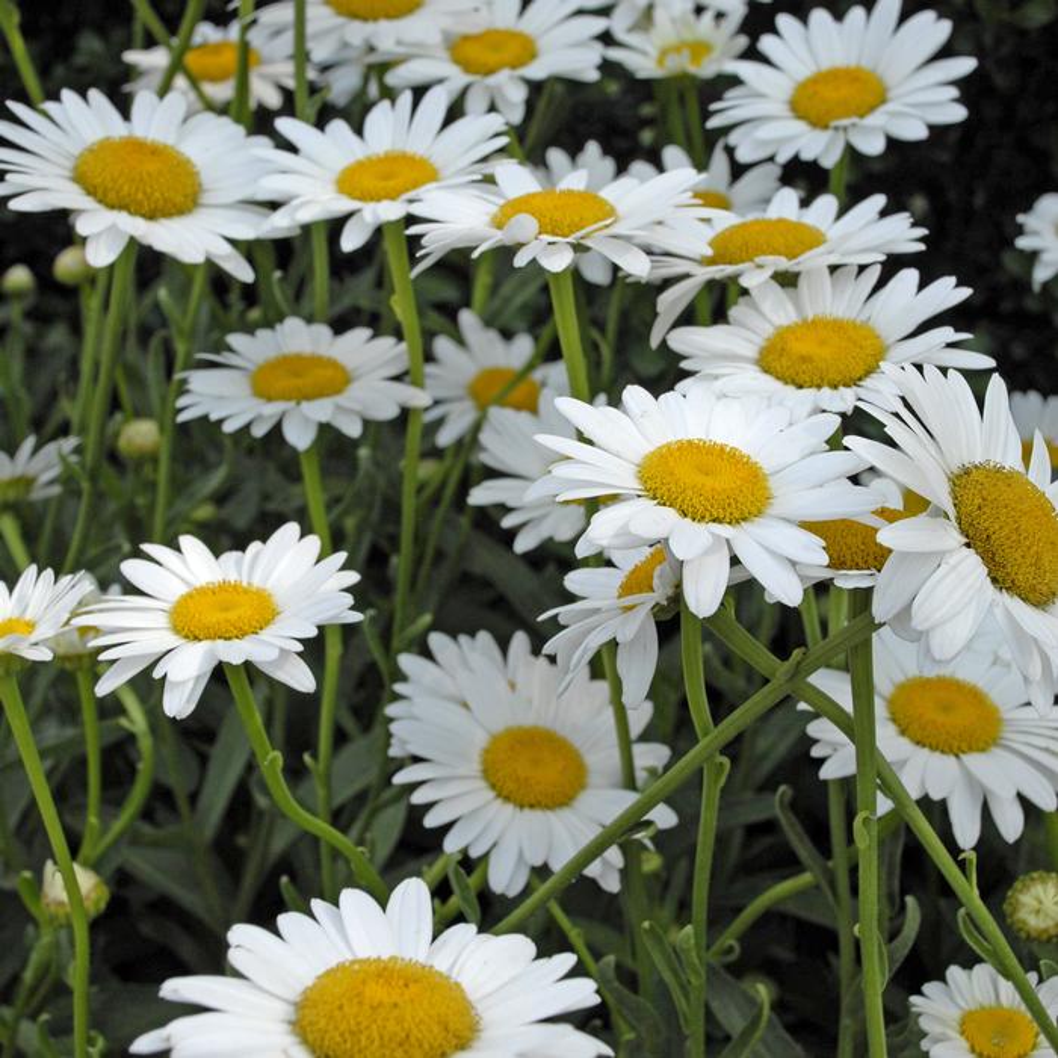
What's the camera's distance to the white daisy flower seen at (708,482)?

approx. 47.5 cm

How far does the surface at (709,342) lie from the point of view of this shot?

approx. 58.1 cm

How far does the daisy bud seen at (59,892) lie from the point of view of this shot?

approx. 55.2 cm

